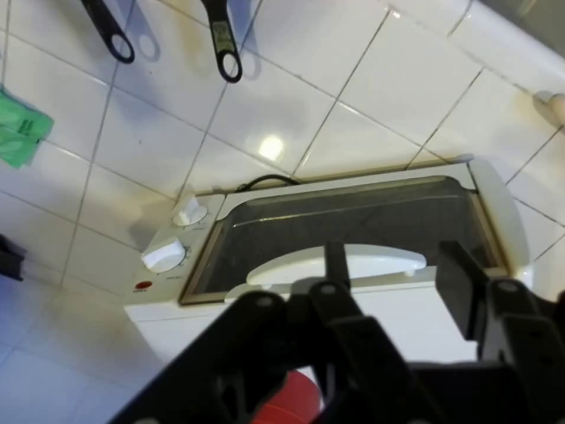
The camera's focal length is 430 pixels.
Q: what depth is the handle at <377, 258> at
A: 0.327 meters, roughly.
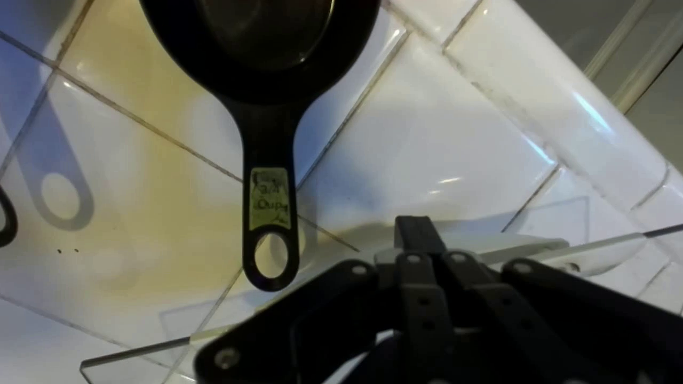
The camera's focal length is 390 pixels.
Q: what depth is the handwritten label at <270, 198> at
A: 0.152 meters, roughly.
